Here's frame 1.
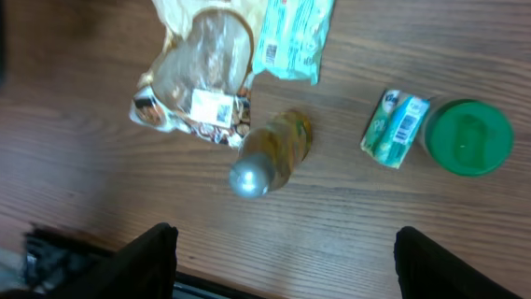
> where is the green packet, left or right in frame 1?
right
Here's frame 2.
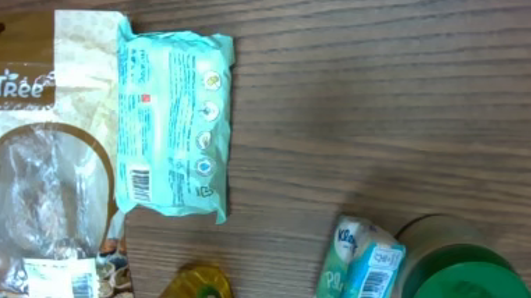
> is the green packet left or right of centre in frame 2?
left
